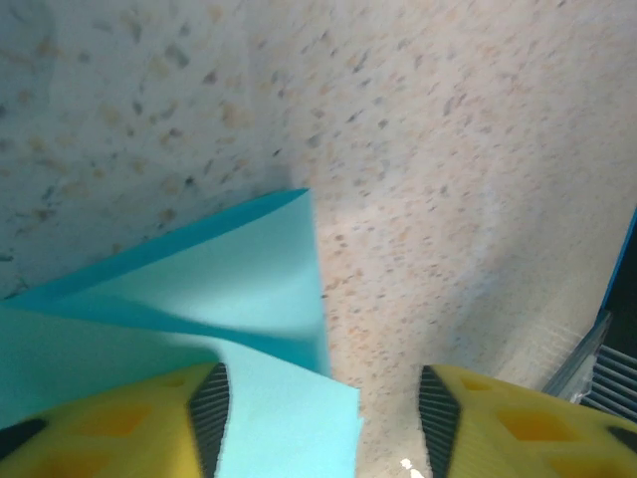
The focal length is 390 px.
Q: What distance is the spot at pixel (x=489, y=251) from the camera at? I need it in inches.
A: 8.0 inches
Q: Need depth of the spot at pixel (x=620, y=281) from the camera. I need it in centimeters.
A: 54.7 centimeters
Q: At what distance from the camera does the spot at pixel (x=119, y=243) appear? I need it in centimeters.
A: 8.0 centimeters
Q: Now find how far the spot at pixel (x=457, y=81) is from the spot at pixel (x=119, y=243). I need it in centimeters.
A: 12.1 centimeters
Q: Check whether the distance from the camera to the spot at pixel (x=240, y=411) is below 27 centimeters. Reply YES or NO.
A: YES
